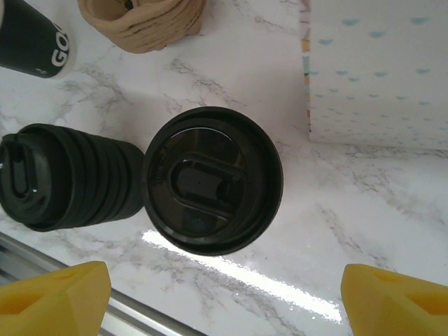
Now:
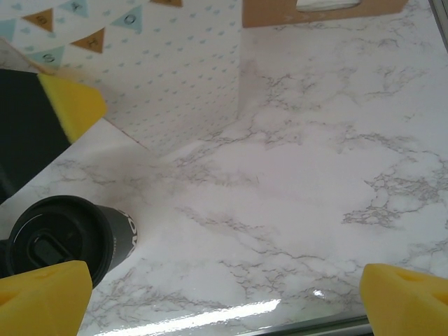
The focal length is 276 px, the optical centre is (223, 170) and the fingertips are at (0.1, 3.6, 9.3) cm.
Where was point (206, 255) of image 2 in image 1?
[325, 280]
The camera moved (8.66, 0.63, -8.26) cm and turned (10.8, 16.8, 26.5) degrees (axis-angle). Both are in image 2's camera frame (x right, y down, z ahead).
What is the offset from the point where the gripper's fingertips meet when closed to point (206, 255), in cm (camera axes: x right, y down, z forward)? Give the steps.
Same point in image 1: (325, 280)
Lens distortion: small
With the camera's turn undone = (325, 280) rotated by (-10.8, -16.8, -26.5) degrees = (295, 290)
Disparity in x = 295 − 206 = 89 px
Pixels from centre = 295 − 223 = 72 px
Depth = (focal length × move right − pixels from centre × move ahead) ÷ disparity = (276 × 8.66 − 72 × (-8.26)) ÷ 89 = (2390.16 − (-594.72)) ÷ 89 = 2984.88 ÷ 89 = 33.5 cm
Right of the camera = (x − centre x) × depth ÷ focal length = (206 − 223) × 33.5 ÷ 276 = -2.1 cm
Down from the camera = (y − centre y) × depth ÷ focal length = (255 − 170) × 33.5 ÷ 276 = 10.3 cm
From the fingertips = (right, down, depth) − fingertips = (-2.1, 10.3, 33.5) − (0.1, 3.6, 9.3) = (-2.2, 6.7, 24.2) cm
Between the fingers? no
